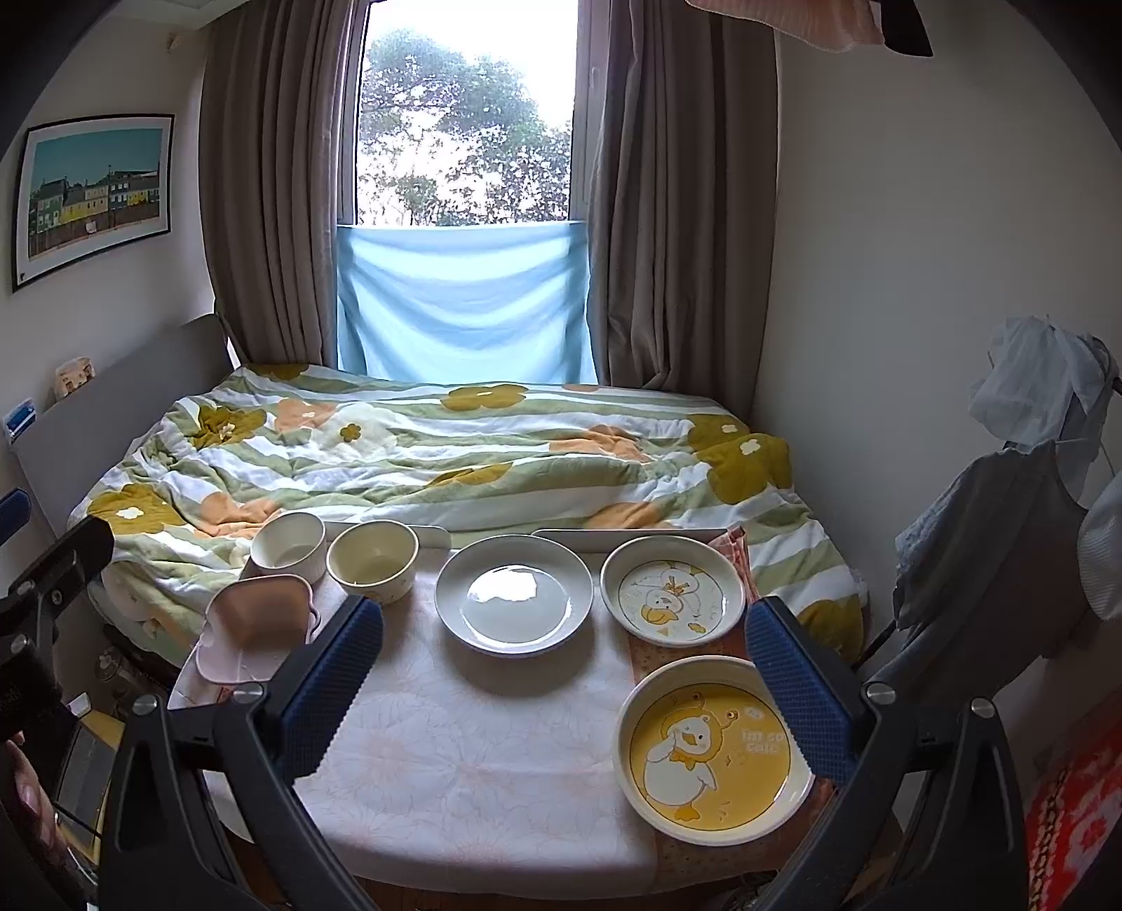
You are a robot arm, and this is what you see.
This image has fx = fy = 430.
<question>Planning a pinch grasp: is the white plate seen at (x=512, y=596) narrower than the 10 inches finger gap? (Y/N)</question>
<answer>Y</answer>
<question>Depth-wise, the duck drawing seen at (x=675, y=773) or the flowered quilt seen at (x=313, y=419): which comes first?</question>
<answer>the duck drawing</answer>
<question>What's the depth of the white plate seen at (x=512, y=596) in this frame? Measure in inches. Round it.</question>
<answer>20 inches</answer>
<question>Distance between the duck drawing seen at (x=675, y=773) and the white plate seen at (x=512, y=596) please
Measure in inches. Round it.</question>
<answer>11 inches</answer>
